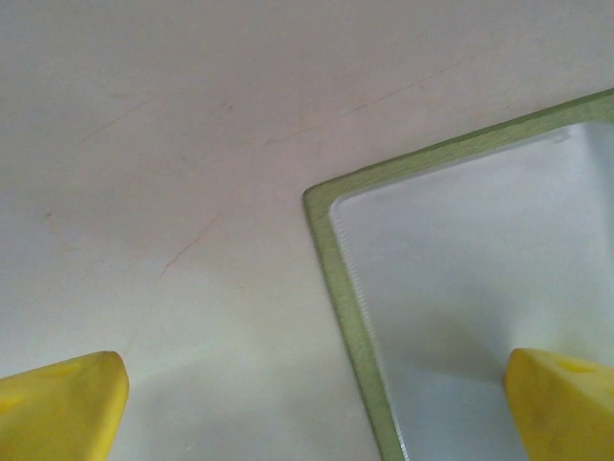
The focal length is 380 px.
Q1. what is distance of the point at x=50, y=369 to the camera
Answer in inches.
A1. 3.3

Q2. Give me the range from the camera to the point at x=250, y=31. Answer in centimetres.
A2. 10.6

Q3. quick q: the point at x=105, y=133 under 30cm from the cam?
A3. Yes

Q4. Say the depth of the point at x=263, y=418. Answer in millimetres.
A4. 116

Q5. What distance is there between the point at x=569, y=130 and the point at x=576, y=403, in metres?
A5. 0.064

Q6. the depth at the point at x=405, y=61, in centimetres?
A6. 9.9

